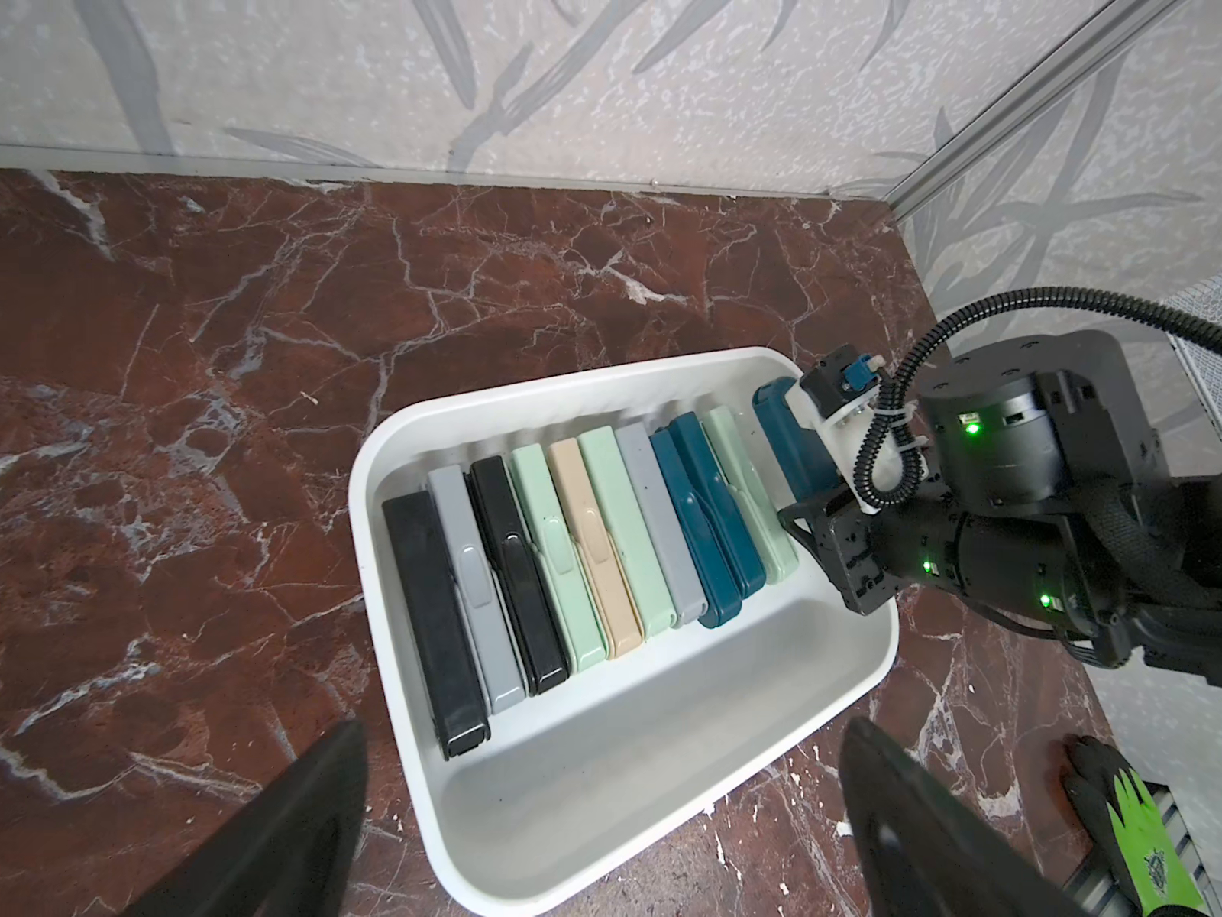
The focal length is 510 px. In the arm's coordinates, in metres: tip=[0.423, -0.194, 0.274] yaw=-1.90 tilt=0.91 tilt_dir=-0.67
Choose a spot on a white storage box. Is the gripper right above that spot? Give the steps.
White storage box: at (608, 759)
Where the gripper would land: (441, 695)
Offset right in the image ~ 0.112 m
Offset up in the image ~ -0.038 m
Image right, in the arm's axes = (cos(yaw), sin(yaw)) = (cos(-1.90), sin(-1.90)) = (-0.323, -0.946)
Image up, in the arm's axes = (-sin(yaw), cos(yaw)) = (0.946, -0.323)
Move = offset right * image right + offset up * image up = 0.112 * (-0.323, -0.946) + (-0.038) * (0.946, -0.323) = (-0.072, -0.094) m
New position = tip + move = (0.423, -0.194) + (-0.072, -0.094) = (0.351, -0.288) m
Distance to move = sqrt((-0.072)**2 + (-0.094)**2) = 0.118 m
Lined up (within 0.02 m)? 0.118 >= 0.02, so no
